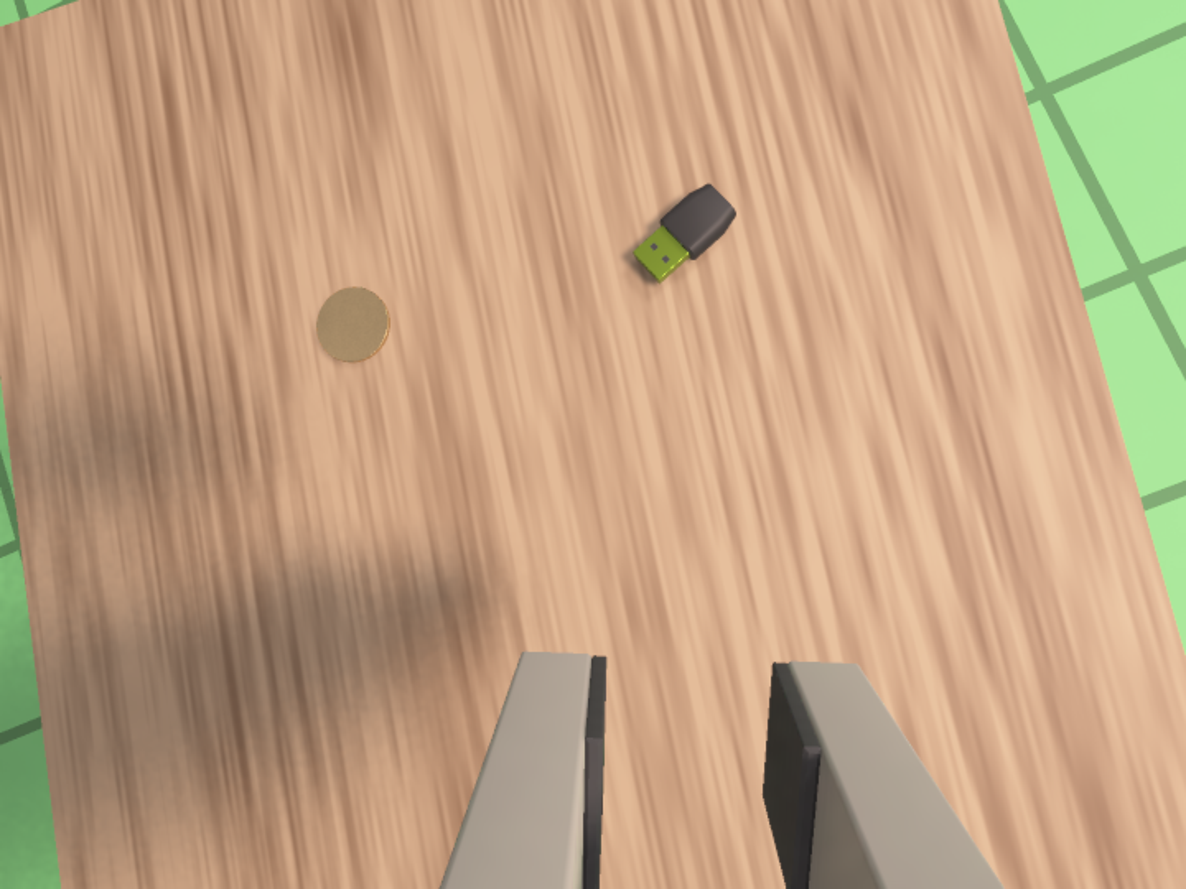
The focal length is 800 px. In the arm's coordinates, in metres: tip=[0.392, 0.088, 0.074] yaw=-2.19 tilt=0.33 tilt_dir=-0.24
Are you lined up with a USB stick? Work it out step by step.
USB stick: pixel (686, 232)
Spot straight below the gripper: (704, 613)
Offset right in the image ≈ -0.008 m
Offset up in the image ≈ 0.111 m
Image right, in the arm's axes = (cos(yaw), sin(yaw)) = (cos(-2.19), sin(-2.19)) = (-0.580, -0.814)
Image up, in the arm's axes = (-sin(yaw), cos(yaw)) = (0.814, -0.580)
Move = offset right * image right + offset up * image up = -0.008 * (-0.580, -0.814) + 0.111 * (0.814, -0.580) = (0.095, -0.058) m
Goal = tip + move = (0.392, 0.088) + (0.095, -0.058) = (0.487, 0.030) m
Length of the move = sqrt(0.095^2 + (-0.058)^2) = 0.111 m
Lined up (within 0.02 m)? 0.111 >= 0.02, so no
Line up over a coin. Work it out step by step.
Coin: pixel (353, 325)
Spot straight below the gripper: (704, 613)
Offset right in the image ≈ -0.113 m
Offset up in the image ≈ 0.086 m
Image right, in the arm's axes = (cos(yaw), sin(yaw)) = (cos(-2.19), sin(-2.19)) = (-0.580, -0.814)
Image up, in the arm's axes = (-sin(yaw), cos(yaw)) = (0.814, -0.580)
Move = offset right * image right + offset up * image up = -0.113 * (-0.580, -0.814) + 0.086 * (0.814, -0.580) = (0.136, 0.042) m
Goal = tip + move = (0.392, 0.088) + (0.136, 0.042) = (0.528, 0.130) m
Length of the move = sqrt(0.136^2 + 0.042^2) = 0.142 m
Lined up before moving (within 0.02 m)? 0.142 >= 0.02, so no
